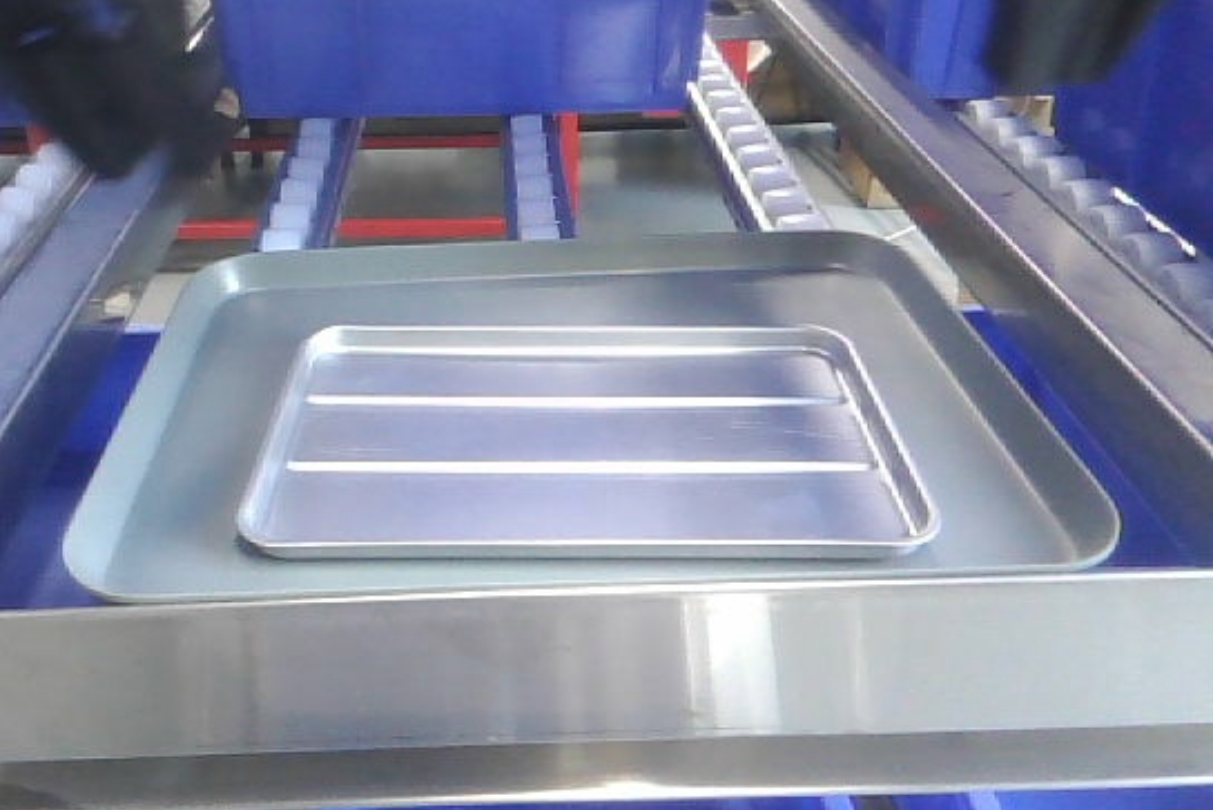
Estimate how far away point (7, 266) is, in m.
0.633
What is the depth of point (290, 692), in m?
0.511
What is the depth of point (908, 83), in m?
0.767
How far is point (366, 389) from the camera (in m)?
0.465
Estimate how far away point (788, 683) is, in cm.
35.2
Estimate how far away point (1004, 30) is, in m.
0.311
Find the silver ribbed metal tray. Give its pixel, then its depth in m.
(375, 440), 0.433 m
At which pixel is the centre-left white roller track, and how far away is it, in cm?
(304, 204), 67.4 cm
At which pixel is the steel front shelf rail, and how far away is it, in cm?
(768, 688), 35.4 cm
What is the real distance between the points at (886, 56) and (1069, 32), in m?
0.507
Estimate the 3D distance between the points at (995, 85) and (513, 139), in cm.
48.1
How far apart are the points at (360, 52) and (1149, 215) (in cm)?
49.6
